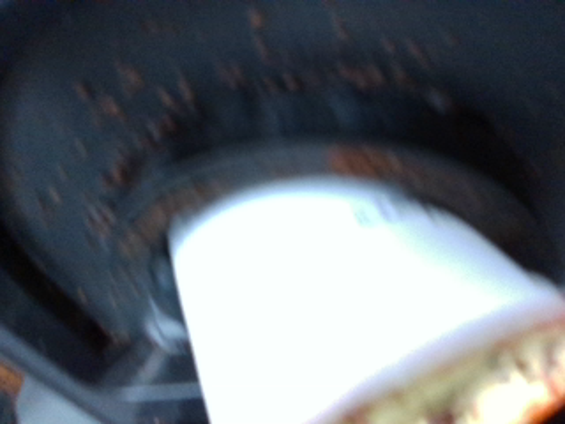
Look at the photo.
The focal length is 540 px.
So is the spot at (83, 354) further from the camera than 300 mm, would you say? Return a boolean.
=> false
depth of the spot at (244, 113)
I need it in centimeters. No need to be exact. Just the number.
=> 6
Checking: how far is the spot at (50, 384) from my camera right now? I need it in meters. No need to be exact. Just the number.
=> 0.10
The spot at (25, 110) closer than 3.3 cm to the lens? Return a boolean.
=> false
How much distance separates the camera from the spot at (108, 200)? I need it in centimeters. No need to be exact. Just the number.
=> 7
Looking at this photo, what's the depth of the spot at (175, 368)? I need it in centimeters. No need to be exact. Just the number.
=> 11
